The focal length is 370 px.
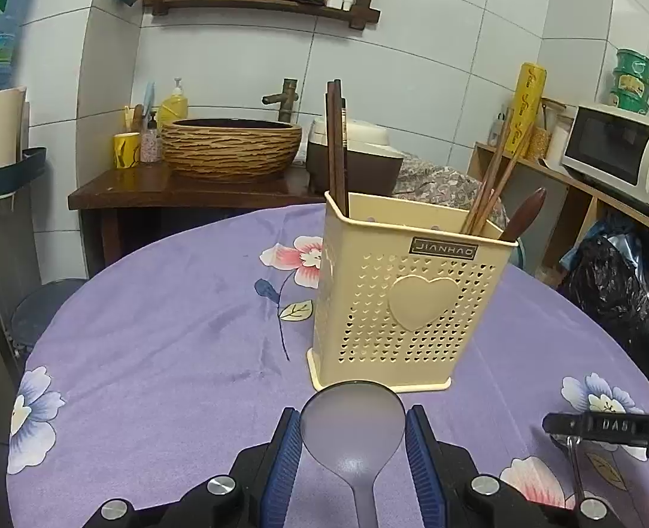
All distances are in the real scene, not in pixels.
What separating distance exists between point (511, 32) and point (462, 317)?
1.46 m

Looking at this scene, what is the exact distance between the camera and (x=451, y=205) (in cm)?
89.8

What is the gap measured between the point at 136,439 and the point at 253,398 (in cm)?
10.2

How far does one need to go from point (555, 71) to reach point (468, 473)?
5.140 feet

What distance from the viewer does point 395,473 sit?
232 mm

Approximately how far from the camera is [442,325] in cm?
28.4

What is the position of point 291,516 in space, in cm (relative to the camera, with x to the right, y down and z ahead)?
(-2.4, 15.7, 19.1)

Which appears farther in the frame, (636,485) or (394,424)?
(636,485)

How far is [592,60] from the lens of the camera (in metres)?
0.90

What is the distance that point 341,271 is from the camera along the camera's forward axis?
9.65 inches

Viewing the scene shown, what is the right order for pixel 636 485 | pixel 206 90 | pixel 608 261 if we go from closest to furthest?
pixel 636 485 < pixel 608 261 < pixel 206 90

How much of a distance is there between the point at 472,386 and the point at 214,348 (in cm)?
25.4

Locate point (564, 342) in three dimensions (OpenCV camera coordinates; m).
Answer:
(0.335, 0.099, 0.427)

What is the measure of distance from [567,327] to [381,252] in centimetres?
41.3

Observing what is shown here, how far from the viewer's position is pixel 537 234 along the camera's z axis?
3.962 feet

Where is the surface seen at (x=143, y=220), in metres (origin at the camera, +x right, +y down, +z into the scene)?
(-0.536, -0.144, 0.996)

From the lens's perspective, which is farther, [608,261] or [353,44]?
[353,44]

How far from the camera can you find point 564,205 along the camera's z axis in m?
1.07

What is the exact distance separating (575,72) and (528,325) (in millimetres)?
1160

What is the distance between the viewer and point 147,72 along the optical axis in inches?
40.73

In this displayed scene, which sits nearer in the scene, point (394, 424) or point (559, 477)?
point (394, 424)

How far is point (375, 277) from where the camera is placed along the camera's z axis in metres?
0.25

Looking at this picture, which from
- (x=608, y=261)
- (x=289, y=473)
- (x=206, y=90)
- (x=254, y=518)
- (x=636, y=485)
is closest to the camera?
(x=254, y=518)
